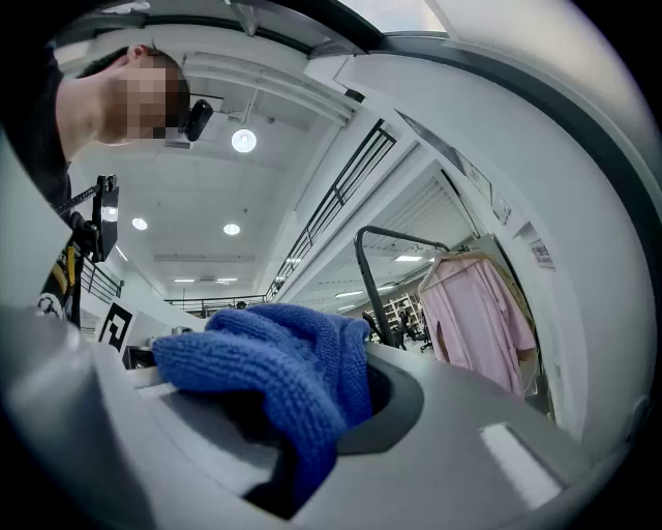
Operator: Tell me if point (330, 230) is beyond 200 centimetres from the camera. Return a boolean.
Robot: true
Operator: Guess how far point (379, 189) is from the lens. I need it in centimeters.
Robot: 178 centimetres
Operator: Tell me the distance between the camera and point (395, 133). I need it in centimeters.
Robot: 172 centimetres
Operator: Find the distance between point (275, 177) and the camera. I need it in centimeters.
Robot: 378 centimetres
Operator: How far off is point (307, 164) from whoever took this picture? I need it in centimeters.
Robot: 335 centimetres
Operator: Estimate depth: point (444, 198). I need it in centimeters.
Robot: 224 centimetres
